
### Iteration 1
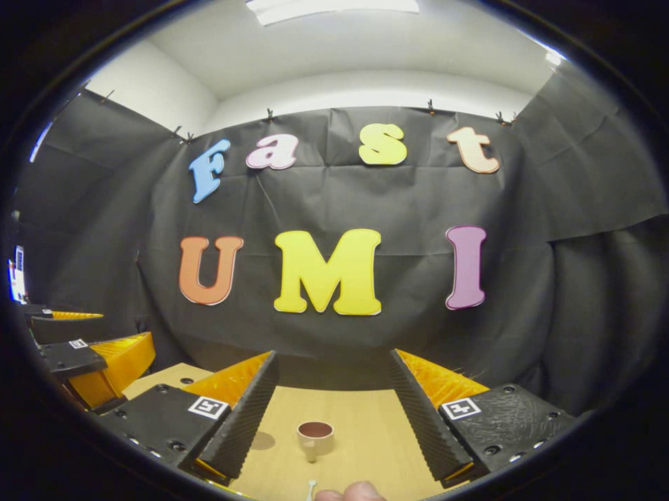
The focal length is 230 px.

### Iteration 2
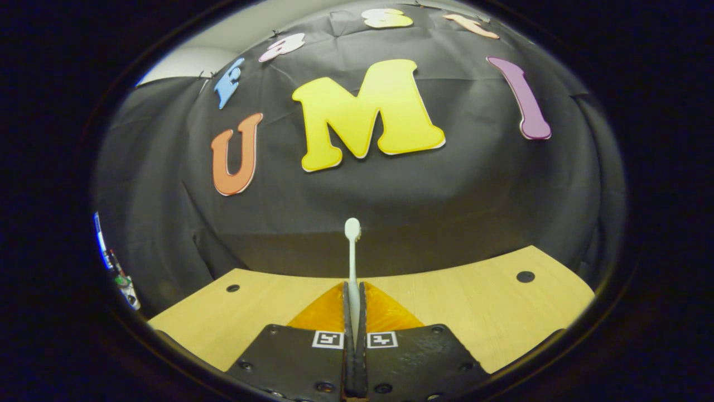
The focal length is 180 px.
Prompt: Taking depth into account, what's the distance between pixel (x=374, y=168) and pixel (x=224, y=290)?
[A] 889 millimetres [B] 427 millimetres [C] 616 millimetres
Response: C

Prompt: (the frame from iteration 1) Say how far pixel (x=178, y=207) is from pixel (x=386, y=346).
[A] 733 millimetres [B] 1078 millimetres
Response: B

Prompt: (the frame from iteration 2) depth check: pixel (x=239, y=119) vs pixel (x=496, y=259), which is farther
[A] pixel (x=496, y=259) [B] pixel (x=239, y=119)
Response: B

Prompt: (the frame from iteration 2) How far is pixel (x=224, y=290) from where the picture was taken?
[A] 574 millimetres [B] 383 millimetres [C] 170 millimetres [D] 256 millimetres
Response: B

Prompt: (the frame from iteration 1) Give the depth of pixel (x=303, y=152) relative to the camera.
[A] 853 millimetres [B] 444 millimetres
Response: A

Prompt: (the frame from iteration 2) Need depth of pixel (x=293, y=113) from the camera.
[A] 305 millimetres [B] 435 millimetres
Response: B

